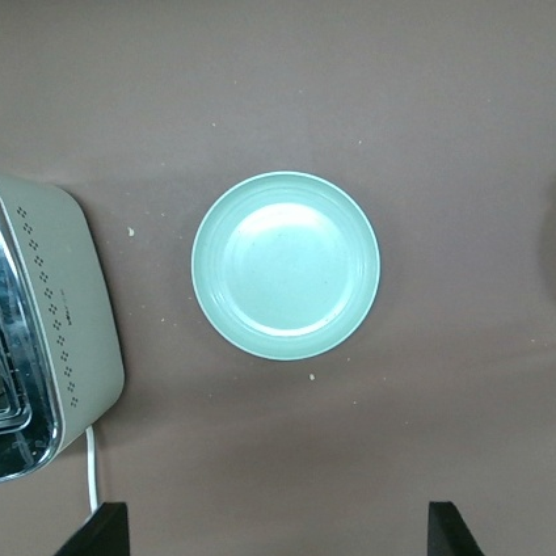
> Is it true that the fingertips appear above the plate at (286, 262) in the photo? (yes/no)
no
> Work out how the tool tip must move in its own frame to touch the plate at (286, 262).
0.018 m to the left, 0.090 m up and 0.399 m forward
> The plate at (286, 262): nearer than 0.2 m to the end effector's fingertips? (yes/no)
no
